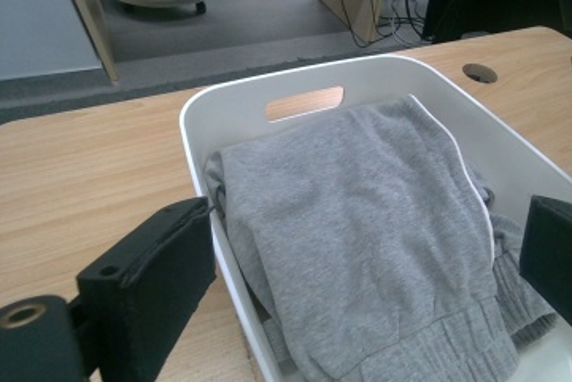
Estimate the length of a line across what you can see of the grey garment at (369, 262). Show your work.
True span ≈ 14.7 cm
Endpoints: (260, 298), (488, 223)
Apparent span = √((488 - 260)² + (298 - 223)²) = 240 px
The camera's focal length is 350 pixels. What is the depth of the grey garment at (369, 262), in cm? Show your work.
Distance from the camera = focal length × true span / apparent span = 350 × 14.7 / 240 = 21.4 cm
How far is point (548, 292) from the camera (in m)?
0.085
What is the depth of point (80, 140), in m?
0.313
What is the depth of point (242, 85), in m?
0.239
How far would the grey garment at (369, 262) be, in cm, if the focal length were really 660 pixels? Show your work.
Distance from the camera = focal length × true span / apparent span = 660 × 14.7 / 240 = 40.4 cm
